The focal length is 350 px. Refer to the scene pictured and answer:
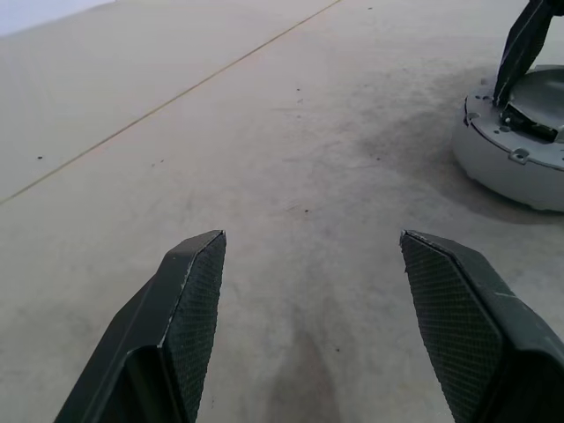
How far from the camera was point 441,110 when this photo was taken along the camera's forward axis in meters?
0.24

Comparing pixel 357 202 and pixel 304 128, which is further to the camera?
pixel 304 128

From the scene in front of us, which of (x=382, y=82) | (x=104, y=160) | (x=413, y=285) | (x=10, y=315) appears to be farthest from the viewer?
(x=382, y=82)

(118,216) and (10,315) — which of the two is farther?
(118,216)

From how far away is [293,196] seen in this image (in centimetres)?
18.8

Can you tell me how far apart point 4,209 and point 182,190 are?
10.0 cm

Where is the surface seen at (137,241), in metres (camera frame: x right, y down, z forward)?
(-0.071, 0.012, 0.170)

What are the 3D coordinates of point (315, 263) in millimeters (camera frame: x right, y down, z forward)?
(15, 21, 154)

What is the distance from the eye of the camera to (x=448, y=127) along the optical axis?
228mm

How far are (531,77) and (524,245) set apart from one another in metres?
0.10

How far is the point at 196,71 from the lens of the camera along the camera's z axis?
0.32 m

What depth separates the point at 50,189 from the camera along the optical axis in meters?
0.20

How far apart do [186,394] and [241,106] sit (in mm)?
232

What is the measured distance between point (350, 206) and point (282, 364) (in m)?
0.09

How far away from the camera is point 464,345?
6.8 cm

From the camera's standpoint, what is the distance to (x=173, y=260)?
7.6 centimetres

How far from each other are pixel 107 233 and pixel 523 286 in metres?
0.19

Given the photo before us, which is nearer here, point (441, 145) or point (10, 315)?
point (10, 315)

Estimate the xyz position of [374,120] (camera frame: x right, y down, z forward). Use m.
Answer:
(0.065, -0.067, 0.240)

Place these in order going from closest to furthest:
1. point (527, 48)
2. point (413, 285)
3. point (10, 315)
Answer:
1. point (413, 285)
2. point (10, 315)
3. point (527, 48)

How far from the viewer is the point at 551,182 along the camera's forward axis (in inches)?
6.14

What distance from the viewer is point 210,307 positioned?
0.302ft

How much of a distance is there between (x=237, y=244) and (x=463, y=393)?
11.4cm
